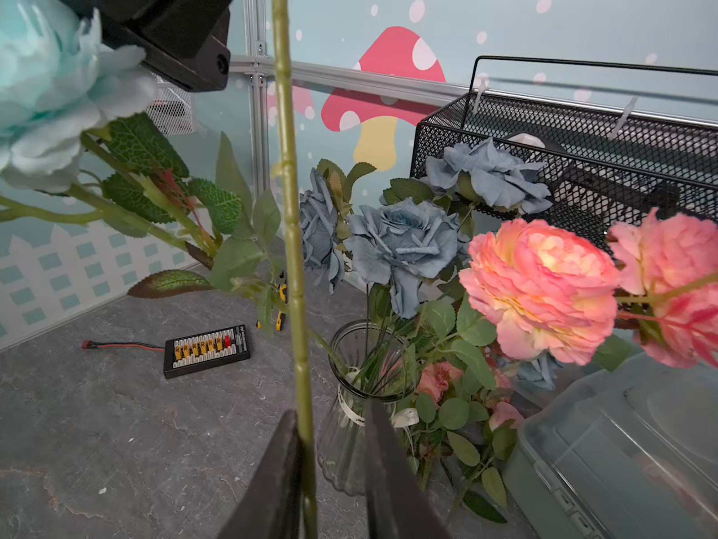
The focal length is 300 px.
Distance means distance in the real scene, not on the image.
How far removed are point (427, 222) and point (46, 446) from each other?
0.579 m

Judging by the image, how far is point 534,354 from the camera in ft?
0.588

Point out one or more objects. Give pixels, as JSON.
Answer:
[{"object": "clear ribbed vase", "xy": [340, 467]}]

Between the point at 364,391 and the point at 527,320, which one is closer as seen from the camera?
the point at 527,320

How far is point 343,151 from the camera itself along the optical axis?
2.258ft

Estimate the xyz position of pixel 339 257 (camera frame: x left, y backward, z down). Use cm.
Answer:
(1.8, -26.4, -1.1)

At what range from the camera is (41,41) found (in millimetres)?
73

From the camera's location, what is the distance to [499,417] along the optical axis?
0.511 meters

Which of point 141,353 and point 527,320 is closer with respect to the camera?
point 527,320

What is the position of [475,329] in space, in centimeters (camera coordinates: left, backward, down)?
(-7.9, -21.9, 3.8)

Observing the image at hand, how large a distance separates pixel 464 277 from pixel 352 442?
0.877ft

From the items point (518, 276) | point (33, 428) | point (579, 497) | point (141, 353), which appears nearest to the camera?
point (518, 276)

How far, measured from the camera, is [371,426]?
0.081 m

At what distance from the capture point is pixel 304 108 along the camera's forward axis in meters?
0.699

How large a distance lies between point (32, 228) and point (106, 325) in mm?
212

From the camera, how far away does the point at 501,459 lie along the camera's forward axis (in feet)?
1.562

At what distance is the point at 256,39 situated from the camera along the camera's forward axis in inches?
26.08

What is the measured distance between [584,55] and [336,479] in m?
0.611
